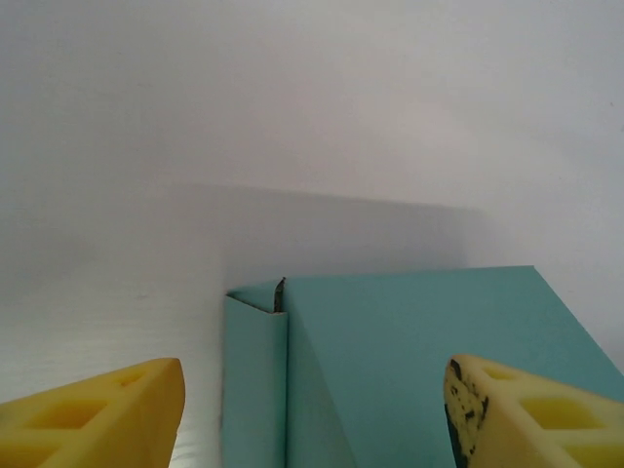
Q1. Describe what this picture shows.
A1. A teal box sits on a plain pale surface, with a yellow gripper finger on either side at the bottom of the view.

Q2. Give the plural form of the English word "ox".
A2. The plural of "ox" is "oxen".

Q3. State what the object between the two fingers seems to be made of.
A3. Cardboard or thick paper

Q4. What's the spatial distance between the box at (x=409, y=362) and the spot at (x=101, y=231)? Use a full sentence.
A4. As the crow flies, the box at (x=409, y=362) to the spot at (x=101, y=231) is 10.9 centimetres.

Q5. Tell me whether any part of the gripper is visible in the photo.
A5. Yes, two yellow gripper fingers can be seen at the bottom corners.

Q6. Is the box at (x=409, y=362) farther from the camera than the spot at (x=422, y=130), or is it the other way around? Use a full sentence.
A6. Of the box at (x=409, y=362) and the spot at (x=422, y=130), the one with the larger depth is the spot at (x=422, y=130).

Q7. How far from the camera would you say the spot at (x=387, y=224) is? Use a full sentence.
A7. The estimated depth of the spot at (x=387, y=224) from the camera is 18.7 centimetres.

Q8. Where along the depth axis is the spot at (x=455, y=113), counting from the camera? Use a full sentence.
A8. The camera is separated from the spot at (x=455, y=113) by 21.1 centimetres.

